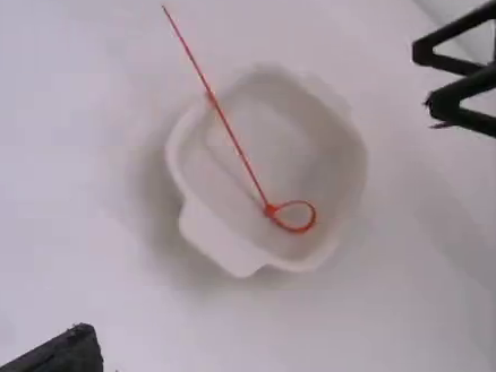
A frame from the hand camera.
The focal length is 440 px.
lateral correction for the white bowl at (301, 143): left
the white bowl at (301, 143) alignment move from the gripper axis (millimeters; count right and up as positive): [-14, -79]
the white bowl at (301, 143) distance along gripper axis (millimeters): 334
